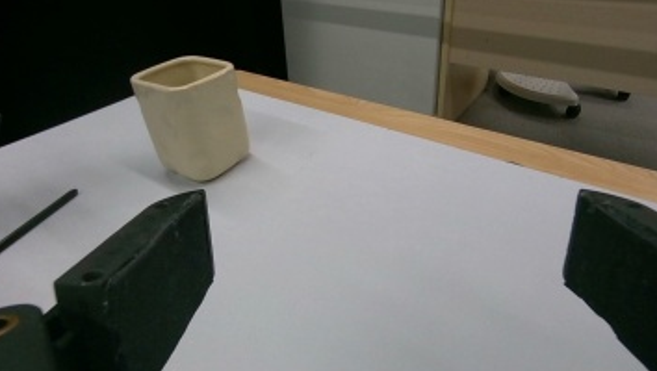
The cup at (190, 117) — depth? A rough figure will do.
38 cm.

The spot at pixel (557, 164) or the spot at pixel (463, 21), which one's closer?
The spot at pixel (557, 164).

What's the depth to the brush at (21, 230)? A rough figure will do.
39 cm.

